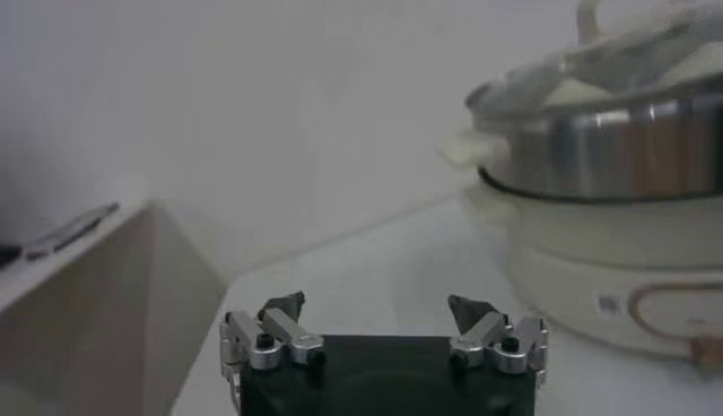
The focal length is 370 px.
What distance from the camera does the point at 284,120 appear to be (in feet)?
2.081

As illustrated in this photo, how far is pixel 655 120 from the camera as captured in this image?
0.206 meters

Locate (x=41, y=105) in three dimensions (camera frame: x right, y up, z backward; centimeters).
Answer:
(-52.3, 16.8, -59.7)

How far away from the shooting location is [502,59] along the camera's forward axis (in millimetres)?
620

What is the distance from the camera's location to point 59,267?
0.435 m

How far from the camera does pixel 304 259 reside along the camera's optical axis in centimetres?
68.2

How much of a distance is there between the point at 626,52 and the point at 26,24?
2.615 feet

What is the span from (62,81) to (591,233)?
29.69 inches

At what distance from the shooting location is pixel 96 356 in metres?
0.762

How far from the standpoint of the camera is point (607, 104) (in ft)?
0.730

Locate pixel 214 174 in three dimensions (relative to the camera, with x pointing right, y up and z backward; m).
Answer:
(-0.265, 0.062, -0.658)

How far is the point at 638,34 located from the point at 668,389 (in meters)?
0.312

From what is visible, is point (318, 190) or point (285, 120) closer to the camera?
point (285, 120)

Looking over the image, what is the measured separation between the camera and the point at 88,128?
61.5cm

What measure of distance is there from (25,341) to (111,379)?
0.175 meters

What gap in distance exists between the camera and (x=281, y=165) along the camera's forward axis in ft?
2.171

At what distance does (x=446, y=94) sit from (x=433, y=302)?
0.365 m

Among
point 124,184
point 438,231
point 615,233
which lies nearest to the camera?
point 615,233

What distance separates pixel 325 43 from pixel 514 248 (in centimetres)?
43.2

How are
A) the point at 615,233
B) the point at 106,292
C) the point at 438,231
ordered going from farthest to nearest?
the point at 106,292 > the point at 438,231 > the point at 615,233

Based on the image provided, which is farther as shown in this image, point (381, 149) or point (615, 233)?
point (381, 149)

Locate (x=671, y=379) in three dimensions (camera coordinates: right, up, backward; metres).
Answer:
(0.236, -0.129, -0.282)

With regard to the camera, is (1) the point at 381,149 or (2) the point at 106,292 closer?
(1) the point at 381,149
